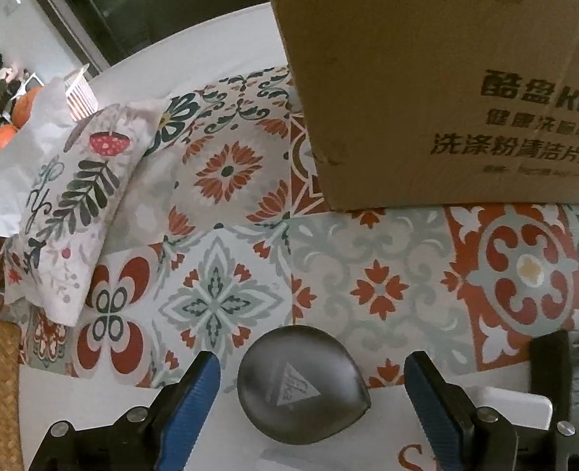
Tell me how far into the scene pixel (360, 427) sits, measured from the camera.
Answer: 0.116 meters, roughly.
What's the range from the camera to pixel (564, 239)?
Answer: About 0.128 meters.
I'd like the distance from the camera to pixel (417, 102).
Answer: 0.090 meters or so.
